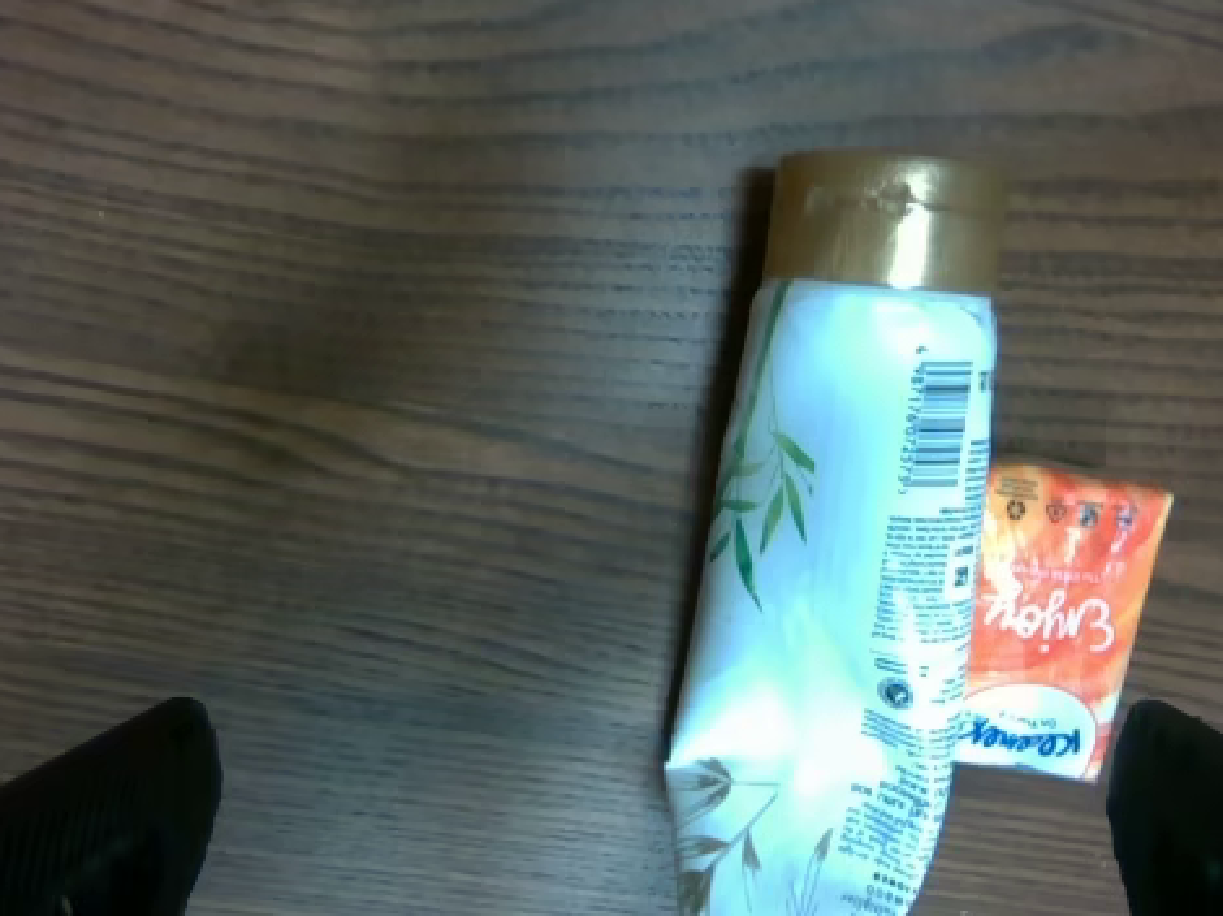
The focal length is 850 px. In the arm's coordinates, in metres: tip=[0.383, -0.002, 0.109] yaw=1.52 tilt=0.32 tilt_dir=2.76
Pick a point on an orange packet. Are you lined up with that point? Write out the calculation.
Orange packet: at (1073, 526)
Where the gripper would land: (600, 512)
Offset right in the image ≈ 0.107 m
Offset up in the image ≈ 0.001 m
Image right, in the arm's axes = (cos(yaw), sin(yaw)) = (cos(1.52), sin(1.52)) = (0.051, 0.999)
Image up, in the arm's axes = (-sin(yaw), cos(yaw)) = (-0.999, 0.051)
Move = offset right * image right + offset up * image up = 0.107 * (0.051, 0.999) + 0.001 * (-0.999, 0.051) = (0.004, 0.107) m
Goal = tip + move = (0.383, -0.002) + (0.004, 0.107) = (0.387, 0.105) m
Distance to move = sqrt(0.004^2 + 0.107^2) = 0.107 m
Lined up (within 0.02 m)? 0.107 >= 0.02, so no
